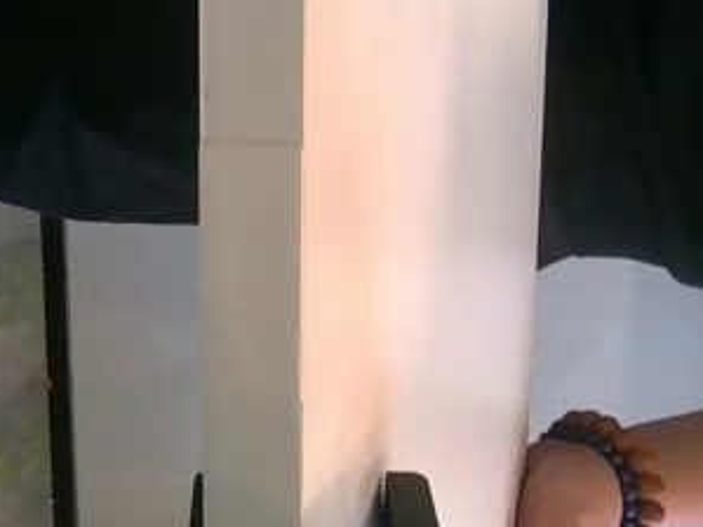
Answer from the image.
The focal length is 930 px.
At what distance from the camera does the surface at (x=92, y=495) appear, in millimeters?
1476 mm
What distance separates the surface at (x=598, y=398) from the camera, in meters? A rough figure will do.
1.24 m
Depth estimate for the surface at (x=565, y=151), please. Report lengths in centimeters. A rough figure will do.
61 cm
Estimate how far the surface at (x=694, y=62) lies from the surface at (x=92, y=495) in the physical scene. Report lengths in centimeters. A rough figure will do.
122 cm
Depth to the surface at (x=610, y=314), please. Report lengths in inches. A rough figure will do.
48 in
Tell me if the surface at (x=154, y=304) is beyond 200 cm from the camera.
No
